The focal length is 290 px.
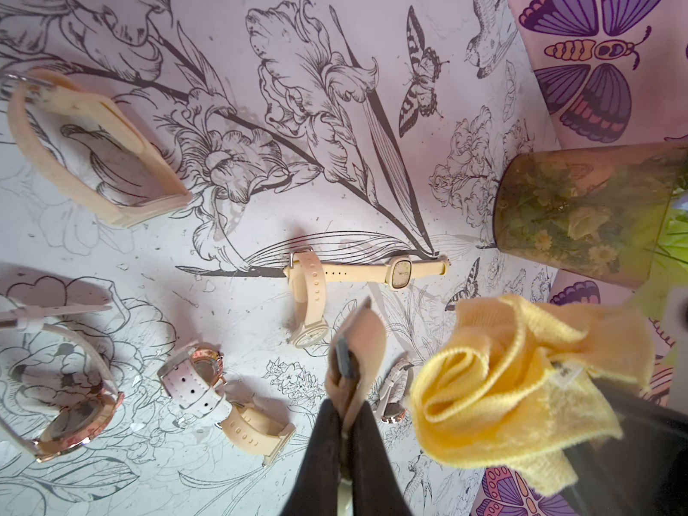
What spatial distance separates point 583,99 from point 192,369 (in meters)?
0.607

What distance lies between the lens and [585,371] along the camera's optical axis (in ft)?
0.415

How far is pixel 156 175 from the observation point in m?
0.160

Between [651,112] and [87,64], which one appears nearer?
[87,64]

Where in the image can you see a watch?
[357, 343]

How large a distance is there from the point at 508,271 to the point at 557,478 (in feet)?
1.325

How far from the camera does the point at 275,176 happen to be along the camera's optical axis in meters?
0.205

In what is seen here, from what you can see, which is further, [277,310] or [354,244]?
[354,244]

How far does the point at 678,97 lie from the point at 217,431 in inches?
26.01

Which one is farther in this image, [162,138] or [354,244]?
[354,244]

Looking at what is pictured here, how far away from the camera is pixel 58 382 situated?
0.158 meters

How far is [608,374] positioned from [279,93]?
22.7 cm

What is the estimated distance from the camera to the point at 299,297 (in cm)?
23.4

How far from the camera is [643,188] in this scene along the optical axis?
30.3 centimetres

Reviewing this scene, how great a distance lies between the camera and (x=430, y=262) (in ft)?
1.116

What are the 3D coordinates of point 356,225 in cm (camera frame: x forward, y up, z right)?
(26.0, 2.7, 1.1)

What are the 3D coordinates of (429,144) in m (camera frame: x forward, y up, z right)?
(0.295, 0.109, 0.088)

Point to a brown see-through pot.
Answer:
(582, 214)

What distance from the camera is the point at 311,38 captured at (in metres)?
0.198
